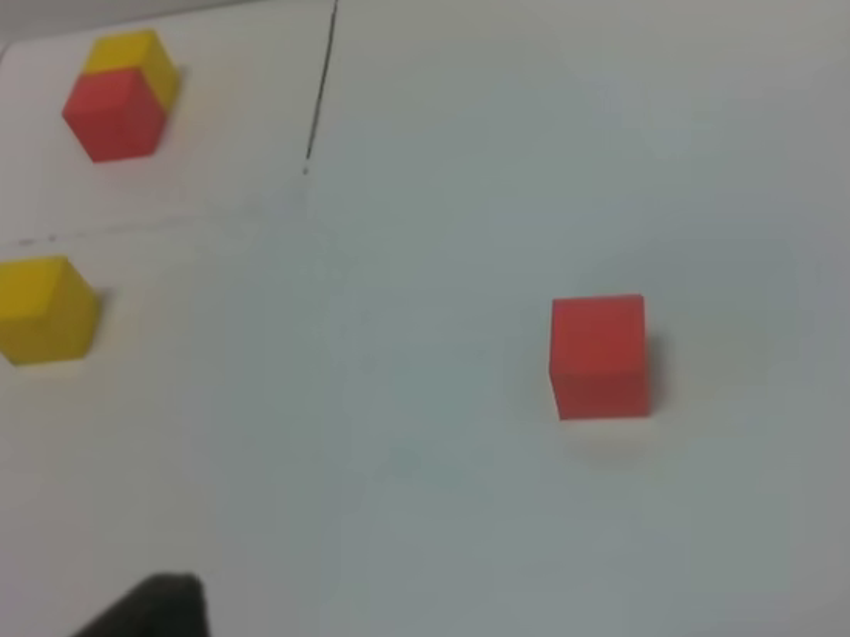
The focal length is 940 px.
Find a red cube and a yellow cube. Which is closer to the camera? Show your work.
Red cube: at (600, 355), depth: about 39.4 cm
Yellow cube: at (47, 309), depth: about 47.2 cm
Comparison: 39.4 < 47.2
Closer: red cube
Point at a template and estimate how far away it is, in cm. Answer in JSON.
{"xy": [118, 96], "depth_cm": 57.1}
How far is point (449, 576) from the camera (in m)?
0.387
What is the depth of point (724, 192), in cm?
49.7
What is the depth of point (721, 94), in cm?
54.6
